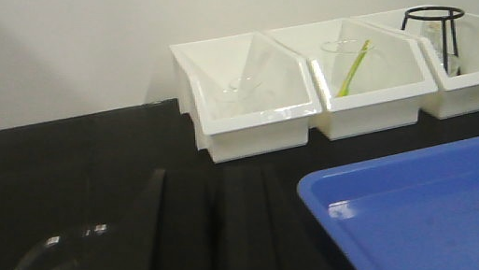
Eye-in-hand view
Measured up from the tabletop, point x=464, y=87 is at 0.053 meters.
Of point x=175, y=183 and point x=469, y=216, point x=469, y=216 is lower.
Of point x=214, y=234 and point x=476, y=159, point x=214, y=234 is higher.
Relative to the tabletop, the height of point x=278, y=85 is 0.063 meters.
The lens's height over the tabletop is 0.289 meters.
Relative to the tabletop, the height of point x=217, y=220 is 0.232 meters.
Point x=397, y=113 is 0.024 meters above the tabletop.
